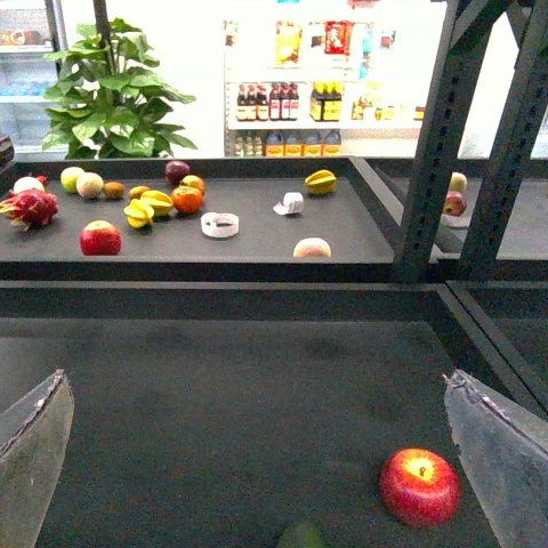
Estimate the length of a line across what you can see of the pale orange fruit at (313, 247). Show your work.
Actual size ≈ 7.3 cm
Edge pixels: (295, 247), (329, 247)
Apparent size = 329 - 295 = 34 px
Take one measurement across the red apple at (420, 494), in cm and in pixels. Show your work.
Actual size ≈ 8.1 cm
Edge pixels: (420, 448), (420, 526)
Apparent size = 526 - 448 = 78 px
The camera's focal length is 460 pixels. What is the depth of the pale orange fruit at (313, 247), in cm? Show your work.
Distance = focal length * actual size / apparent size = 460 * 7.3 / 34 = 98.8 cm
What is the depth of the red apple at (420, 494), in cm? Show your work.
Distance = focal length * actual size / apparent size = 460 * 8.1 / 78 = 47.8 cm
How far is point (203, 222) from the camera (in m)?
1.181
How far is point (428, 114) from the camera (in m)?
0.696
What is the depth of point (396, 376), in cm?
71.1
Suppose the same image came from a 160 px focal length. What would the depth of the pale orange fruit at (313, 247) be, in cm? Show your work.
Distance = focal length * actual size / apparent size = 160 * 7.3 / 34 = 34.4 cm
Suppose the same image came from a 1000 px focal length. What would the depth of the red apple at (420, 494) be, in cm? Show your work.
Distance = focal length * actual size / apparent size = 1000 * 8.1 / 78 = 103.8 cm
